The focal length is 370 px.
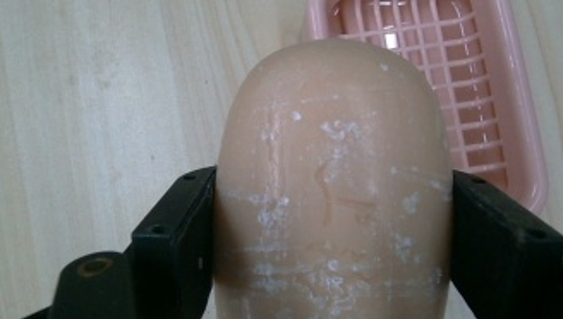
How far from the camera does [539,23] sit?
18.4cm

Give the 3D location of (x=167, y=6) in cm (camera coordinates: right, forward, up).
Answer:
(-5.8, 19.2, 7.8)

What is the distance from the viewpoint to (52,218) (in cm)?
18.3

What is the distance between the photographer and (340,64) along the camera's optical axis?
0.076 meters

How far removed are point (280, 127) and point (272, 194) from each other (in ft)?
0.043

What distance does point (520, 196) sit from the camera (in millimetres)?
148

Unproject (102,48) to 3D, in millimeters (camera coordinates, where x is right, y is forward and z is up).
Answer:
(-91, 191, 56)

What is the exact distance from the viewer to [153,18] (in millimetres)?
192

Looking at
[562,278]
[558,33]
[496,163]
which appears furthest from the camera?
[558,33]

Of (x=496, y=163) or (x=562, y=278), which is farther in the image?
(x=496, y=163)

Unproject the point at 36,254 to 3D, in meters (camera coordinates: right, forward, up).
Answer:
(-0.118, 0.181, -0.046)

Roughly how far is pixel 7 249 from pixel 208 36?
0.142m

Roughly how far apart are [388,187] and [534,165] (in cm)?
11.1

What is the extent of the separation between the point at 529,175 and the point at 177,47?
0.170m

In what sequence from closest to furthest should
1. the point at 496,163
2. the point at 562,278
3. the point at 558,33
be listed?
the point at 562,278 < the point at 496,163 < the point at 558,33

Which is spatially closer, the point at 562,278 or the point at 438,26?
the point at 562,278

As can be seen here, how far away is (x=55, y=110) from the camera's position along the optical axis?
18.8cm

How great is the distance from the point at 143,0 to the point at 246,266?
170 mm

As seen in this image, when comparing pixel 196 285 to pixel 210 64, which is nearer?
pixel 196 285

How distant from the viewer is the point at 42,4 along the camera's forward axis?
194mm

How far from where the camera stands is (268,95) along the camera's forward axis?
76mm

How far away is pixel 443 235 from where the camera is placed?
3.08 inches

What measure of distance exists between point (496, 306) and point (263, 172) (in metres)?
0.051
